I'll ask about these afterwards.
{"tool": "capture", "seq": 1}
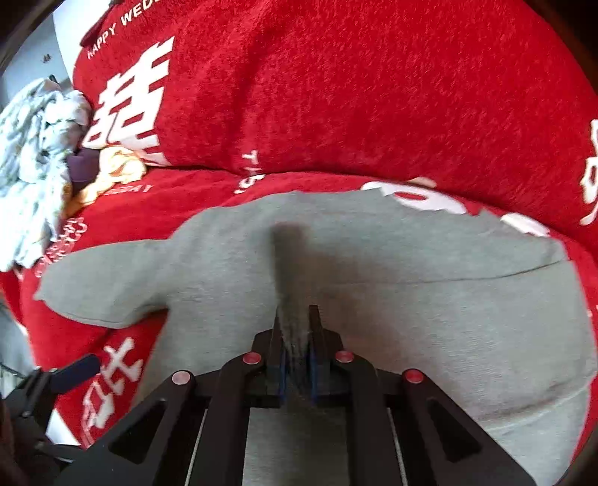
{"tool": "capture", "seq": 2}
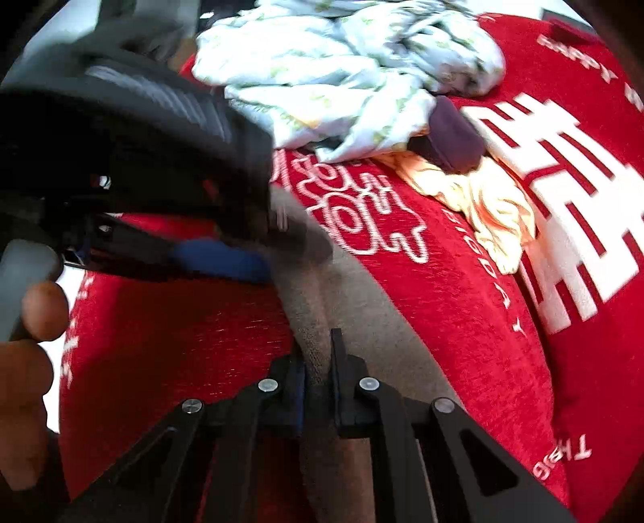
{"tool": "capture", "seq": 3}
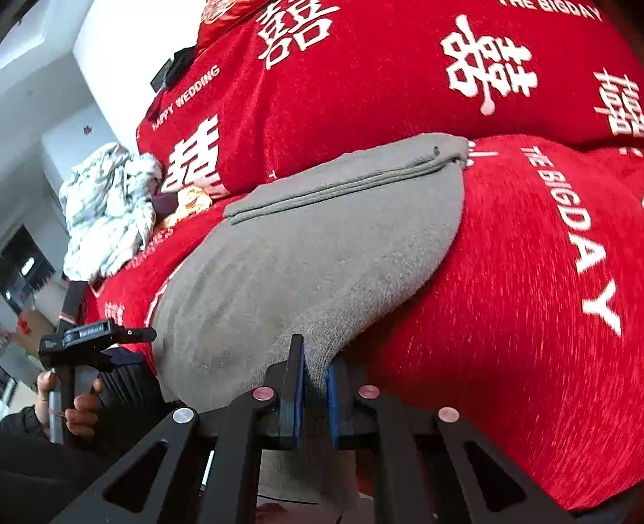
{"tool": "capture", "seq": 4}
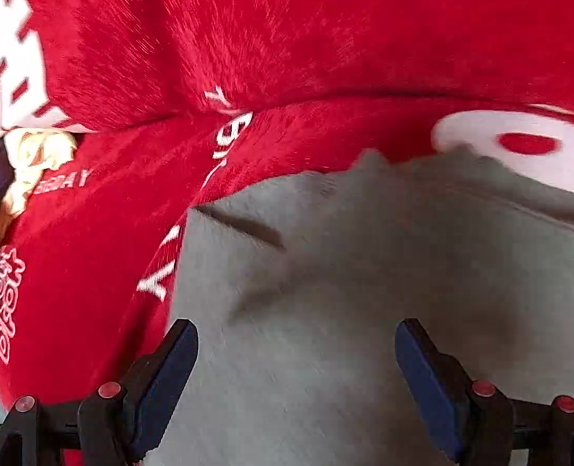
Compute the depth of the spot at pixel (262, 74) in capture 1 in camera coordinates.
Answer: ~8.7 inches.
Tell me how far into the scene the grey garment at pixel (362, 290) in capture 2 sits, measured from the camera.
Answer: ~6.2 inches.
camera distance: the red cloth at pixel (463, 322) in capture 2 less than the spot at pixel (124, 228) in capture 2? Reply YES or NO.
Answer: NO.
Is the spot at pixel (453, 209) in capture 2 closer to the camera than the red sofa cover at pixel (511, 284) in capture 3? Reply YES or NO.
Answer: NO.
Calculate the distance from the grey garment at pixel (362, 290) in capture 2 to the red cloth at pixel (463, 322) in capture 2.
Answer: ~3.7 inches.
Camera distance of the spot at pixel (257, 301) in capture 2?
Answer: ~5.7 inches.
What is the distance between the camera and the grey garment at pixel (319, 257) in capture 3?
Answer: ~9.0 inches.
